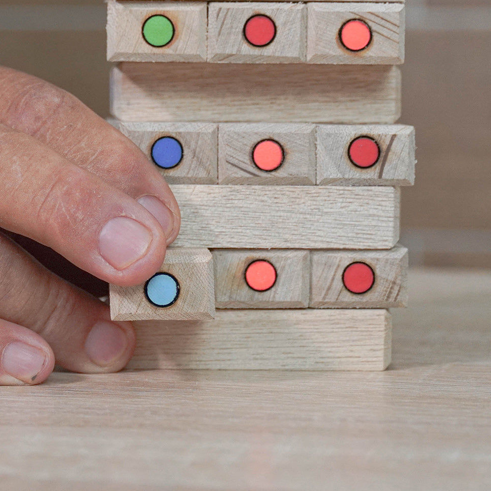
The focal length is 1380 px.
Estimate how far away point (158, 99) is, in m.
0.355
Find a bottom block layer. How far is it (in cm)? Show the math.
Pixel: (267, 341)
Edges: (138, 345), (390, 337)
Apparent span = sqrt((390 - 138)**2 + (345 - 337)**2) = 252 px
Actual span ~ 6.4 cm
Depth = focal length * actual span / apparent span = 1380 * 6.4 / 252 = 35.0 cm
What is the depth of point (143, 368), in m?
0.350
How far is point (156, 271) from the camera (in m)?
0.323
